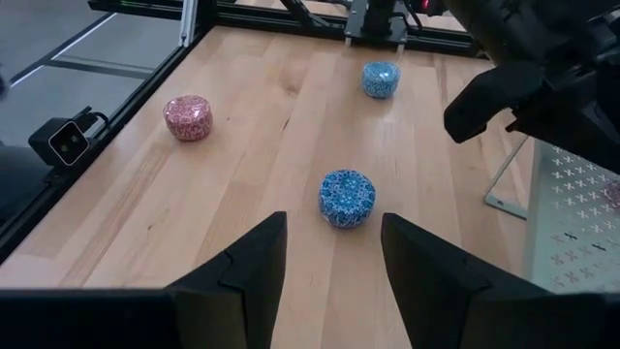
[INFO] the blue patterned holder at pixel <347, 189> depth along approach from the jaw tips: 22.1 cm
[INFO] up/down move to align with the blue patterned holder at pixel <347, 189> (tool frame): down: 8.3 cm
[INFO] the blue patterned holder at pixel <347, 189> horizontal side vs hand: right
